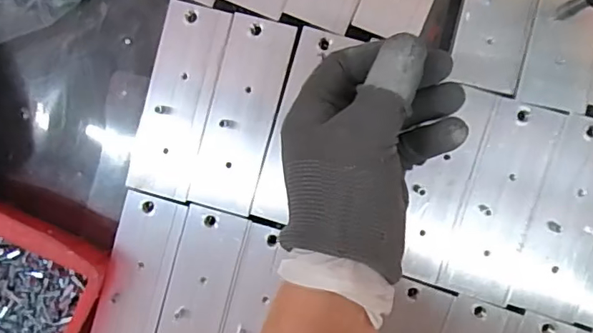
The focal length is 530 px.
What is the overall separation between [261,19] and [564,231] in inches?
9.07

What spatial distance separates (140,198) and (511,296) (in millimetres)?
244

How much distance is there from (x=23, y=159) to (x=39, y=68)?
6.6 cm

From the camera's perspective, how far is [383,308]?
263mm

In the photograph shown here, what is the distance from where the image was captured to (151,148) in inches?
13.39

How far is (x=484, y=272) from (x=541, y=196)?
0.06 metres

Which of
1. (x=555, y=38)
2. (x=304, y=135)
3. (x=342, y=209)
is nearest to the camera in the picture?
(x=342, y=209)

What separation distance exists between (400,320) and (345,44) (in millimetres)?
178

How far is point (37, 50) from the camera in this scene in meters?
0.36

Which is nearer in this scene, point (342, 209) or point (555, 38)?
point (342, 209)

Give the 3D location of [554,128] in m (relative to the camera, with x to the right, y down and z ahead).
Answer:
(0.159, -0.023, 0.333)

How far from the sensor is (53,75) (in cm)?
36.5

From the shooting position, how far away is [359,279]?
24.7 centimetres

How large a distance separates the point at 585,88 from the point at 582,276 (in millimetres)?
116

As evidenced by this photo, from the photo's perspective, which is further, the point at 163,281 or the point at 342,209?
the point at 163,281

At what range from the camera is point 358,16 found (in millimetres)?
331

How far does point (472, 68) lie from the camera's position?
1.090 feet

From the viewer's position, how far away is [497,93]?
33.4 cm

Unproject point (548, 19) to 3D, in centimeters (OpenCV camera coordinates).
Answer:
(15.3, -9.0, 32.7)

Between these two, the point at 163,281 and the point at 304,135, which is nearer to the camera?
the point at 304,135

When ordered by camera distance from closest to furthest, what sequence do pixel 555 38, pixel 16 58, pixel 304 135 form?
pixel 304 135
pixel 555 38
pixel 16 58

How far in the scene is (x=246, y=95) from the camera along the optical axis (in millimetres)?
337

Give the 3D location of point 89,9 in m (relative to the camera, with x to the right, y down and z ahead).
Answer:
(-0.145, -0.110, 0.365)
